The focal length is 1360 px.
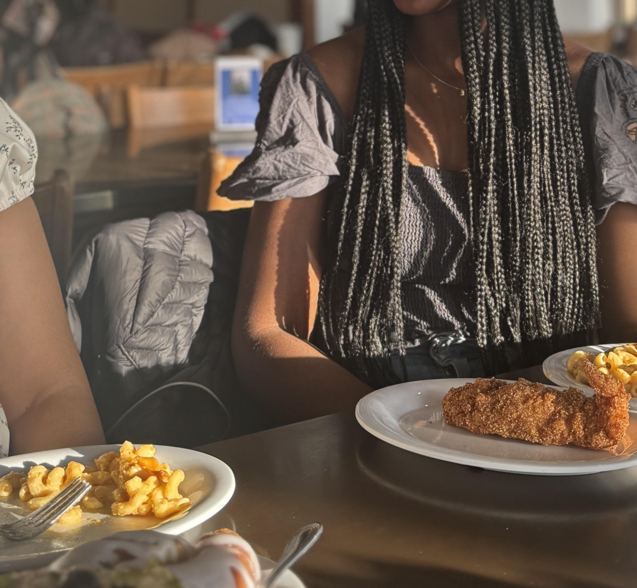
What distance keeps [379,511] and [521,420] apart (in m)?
0.18

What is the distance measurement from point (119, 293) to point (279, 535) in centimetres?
76

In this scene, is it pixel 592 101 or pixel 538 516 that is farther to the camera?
pixel 592 101

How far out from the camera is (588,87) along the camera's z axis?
1769mm

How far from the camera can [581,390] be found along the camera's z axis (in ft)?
3.75

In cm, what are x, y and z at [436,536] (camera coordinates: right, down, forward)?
(8, 17, 95)

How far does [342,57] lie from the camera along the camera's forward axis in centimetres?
186

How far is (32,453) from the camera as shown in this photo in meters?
1.20

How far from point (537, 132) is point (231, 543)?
1038 mm

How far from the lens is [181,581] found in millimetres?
751

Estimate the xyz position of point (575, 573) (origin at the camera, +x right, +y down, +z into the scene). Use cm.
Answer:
(16, 18, 89)

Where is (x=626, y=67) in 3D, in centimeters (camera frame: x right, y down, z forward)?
(41, -30, 180)

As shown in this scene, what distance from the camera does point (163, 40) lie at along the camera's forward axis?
6.31 metres

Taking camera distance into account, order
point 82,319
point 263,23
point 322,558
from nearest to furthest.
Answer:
point 322,558 → point 82,319 → point 263,23

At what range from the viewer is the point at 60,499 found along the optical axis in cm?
99

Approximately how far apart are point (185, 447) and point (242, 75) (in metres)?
2.12

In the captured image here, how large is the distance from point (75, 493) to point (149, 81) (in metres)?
3.29

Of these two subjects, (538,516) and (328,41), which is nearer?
(538,516)

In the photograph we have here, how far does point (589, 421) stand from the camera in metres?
1.09

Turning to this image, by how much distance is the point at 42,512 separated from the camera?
3.21ft

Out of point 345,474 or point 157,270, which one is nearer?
point 345,474

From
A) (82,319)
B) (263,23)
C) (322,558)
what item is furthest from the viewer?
(263,23)

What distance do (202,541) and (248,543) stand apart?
0.06 meters
